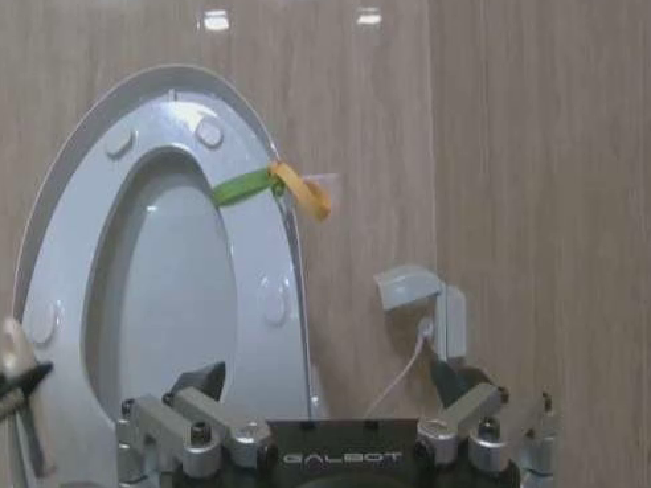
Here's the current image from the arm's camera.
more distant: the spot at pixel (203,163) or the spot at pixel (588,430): spot at pixel (203,163)
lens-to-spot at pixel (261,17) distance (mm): 893
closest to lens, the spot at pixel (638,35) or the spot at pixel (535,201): spot at pixel (638,35)
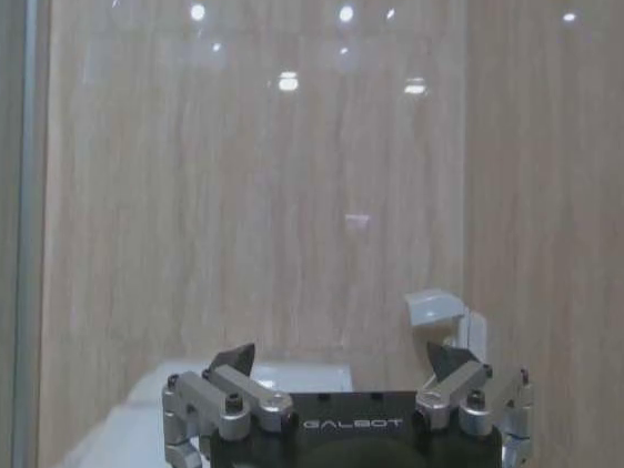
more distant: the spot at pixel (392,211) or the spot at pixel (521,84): spot at pixel (392,211)
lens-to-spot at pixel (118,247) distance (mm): 948
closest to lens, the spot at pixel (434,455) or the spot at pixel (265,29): spot at pixel (434,455)
